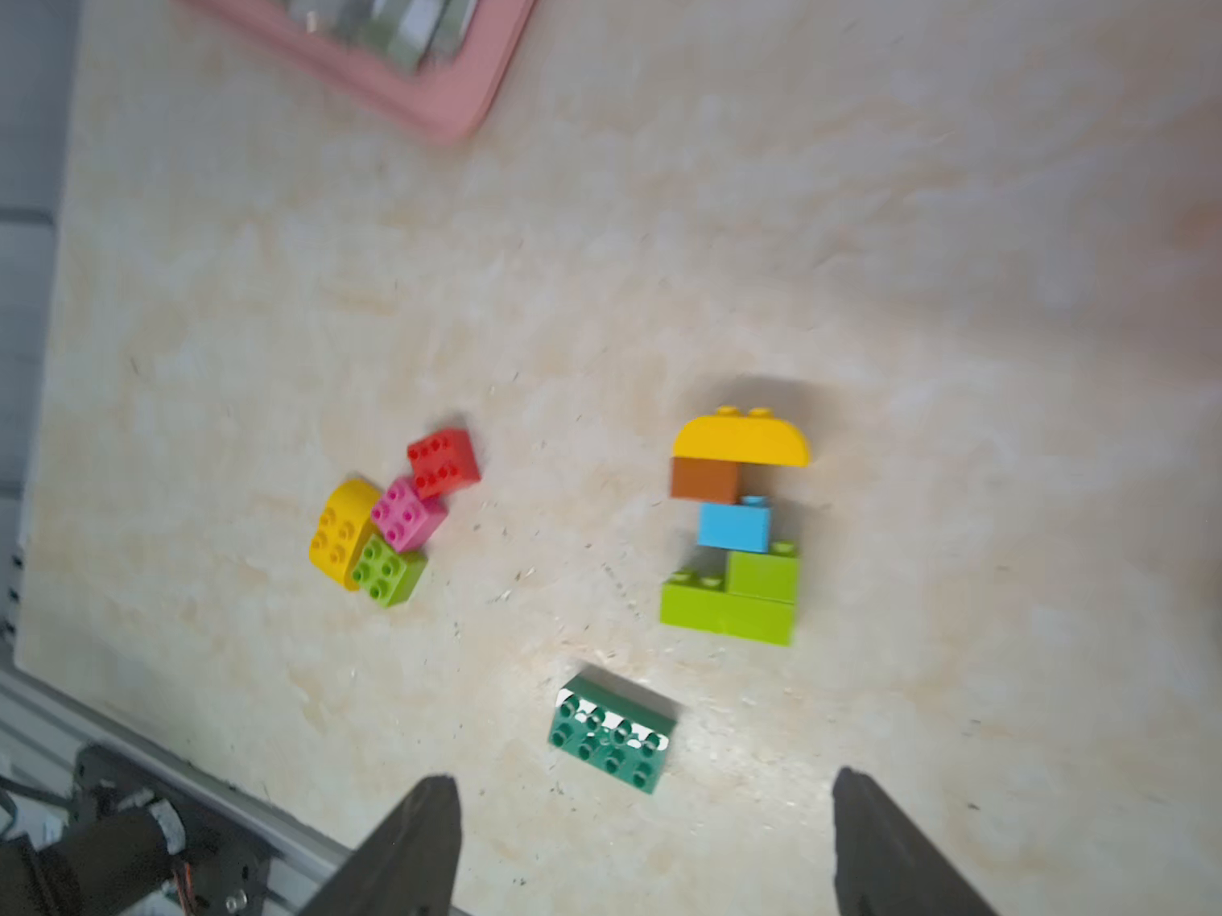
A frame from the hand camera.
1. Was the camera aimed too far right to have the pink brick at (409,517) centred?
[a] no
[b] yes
[b] yes
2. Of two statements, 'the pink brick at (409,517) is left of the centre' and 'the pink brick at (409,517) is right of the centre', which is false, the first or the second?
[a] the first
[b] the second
[b] the second
